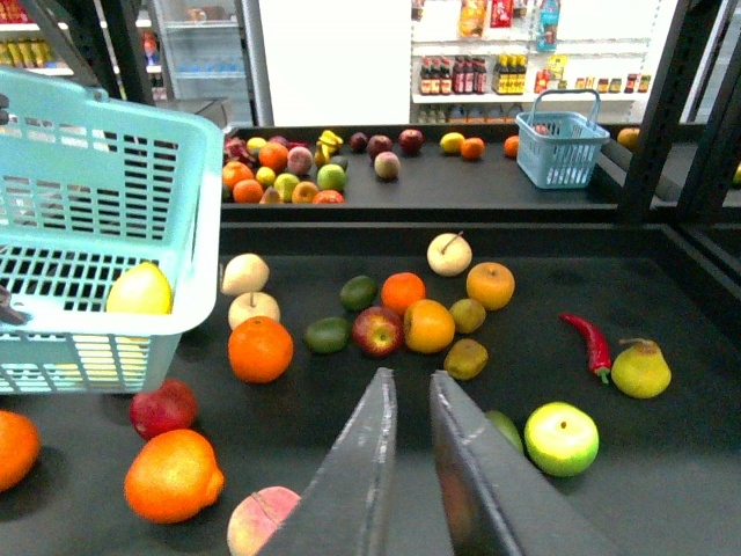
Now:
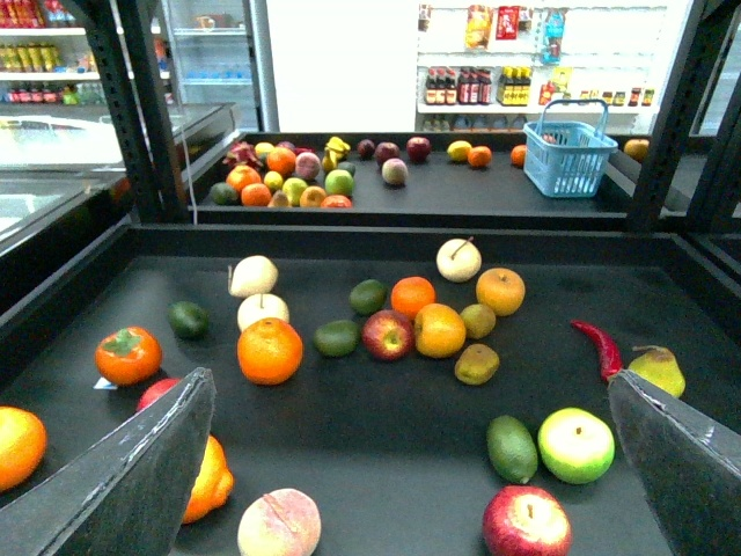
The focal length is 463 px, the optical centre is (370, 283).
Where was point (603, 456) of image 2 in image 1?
[587, 450]
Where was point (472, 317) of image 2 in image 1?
[462, 312]
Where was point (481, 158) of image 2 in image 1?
[473, 149]
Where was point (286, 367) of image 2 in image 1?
[277, 365]
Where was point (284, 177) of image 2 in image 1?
[276, 173]
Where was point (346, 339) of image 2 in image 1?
[337, 336]
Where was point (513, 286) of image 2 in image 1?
[503, 280]
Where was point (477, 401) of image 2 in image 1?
hidden
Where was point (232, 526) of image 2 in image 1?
[222, 524]
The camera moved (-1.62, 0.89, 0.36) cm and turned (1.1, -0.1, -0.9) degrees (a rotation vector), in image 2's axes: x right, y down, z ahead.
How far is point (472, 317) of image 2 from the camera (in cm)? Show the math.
In image 1: (462, 312)
Lens distortion: small
With the camera's turn undone = (462, 312) rotated by (-1.1, 0.1, 0.9) degrees = (462, 322)
Disparity in x = 462 - 472 = -10 px
Pixels from centre = 462 - 370 = 92 px
Depth = (focal length × move right - pixels from centre × move ahead) / disparity = (463 × (-1.62) - 92 × 0.36) / (-10) = (-750.06 - 33.12) / (-10) = -783.18 / (-10) = 78.3 cm
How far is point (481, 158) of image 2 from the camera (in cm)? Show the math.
In image 1: (473, 149)
Lens distortion: small
With the camera's turn undone = (473, 149) rotated by (-1.1, 0.1, 0.9) degrees = (475, 160)
Disparity in x = 475 - 481 = -6 px, too small to triangulate
Depth by eye ≈ 163.0 cm
